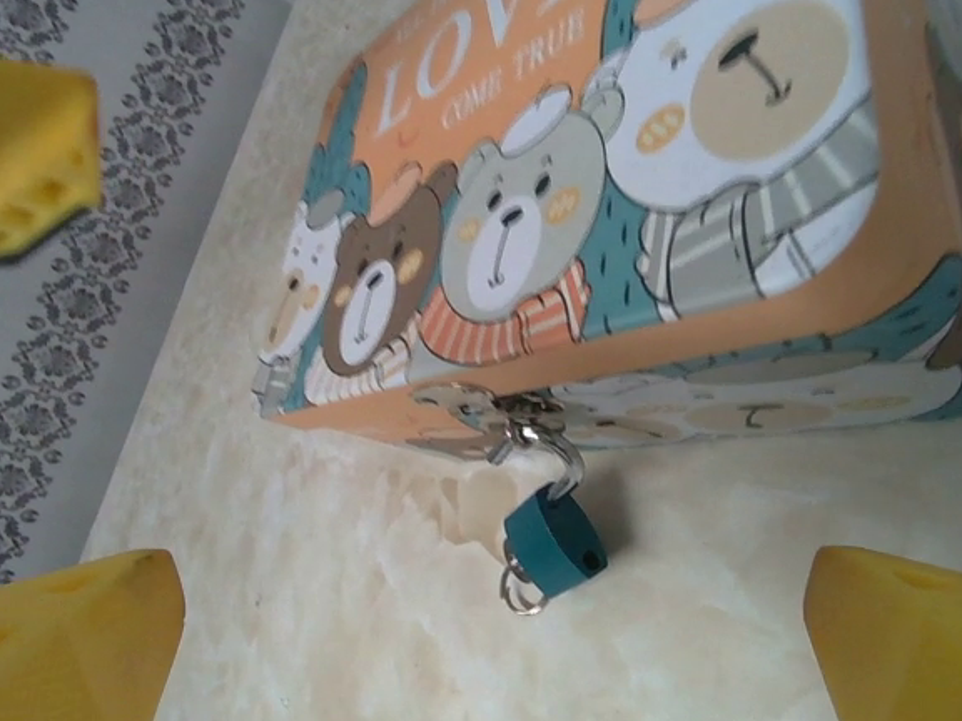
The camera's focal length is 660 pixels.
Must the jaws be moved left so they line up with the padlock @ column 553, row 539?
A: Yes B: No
B
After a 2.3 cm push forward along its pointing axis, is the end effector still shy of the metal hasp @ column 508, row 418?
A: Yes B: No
A
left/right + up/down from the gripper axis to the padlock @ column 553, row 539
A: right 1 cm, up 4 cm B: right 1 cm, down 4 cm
B
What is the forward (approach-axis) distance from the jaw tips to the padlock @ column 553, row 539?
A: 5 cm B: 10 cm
A
